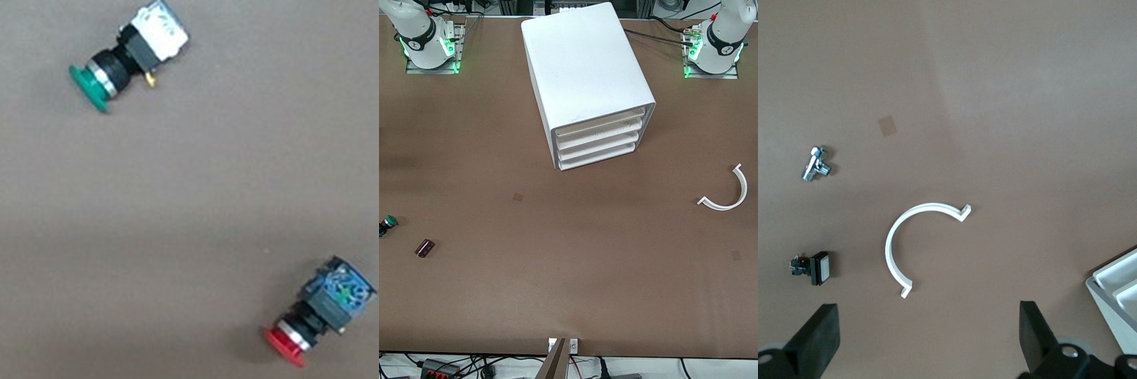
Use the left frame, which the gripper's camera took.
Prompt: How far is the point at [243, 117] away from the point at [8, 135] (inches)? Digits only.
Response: 6.5

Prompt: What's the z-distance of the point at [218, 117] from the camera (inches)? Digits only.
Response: 21.3

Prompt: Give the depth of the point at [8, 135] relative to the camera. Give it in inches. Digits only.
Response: 20.9

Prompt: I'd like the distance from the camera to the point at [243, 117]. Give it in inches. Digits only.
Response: 21.4

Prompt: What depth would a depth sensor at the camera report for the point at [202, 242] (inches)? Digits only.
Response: 21.7

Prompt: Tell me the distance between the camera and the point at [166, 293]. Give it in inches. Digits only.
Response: 21.9

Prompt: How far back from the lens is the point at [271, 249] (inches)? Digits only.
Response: 21.9

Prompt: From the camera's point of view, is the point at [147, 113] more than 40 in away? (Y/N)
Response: N

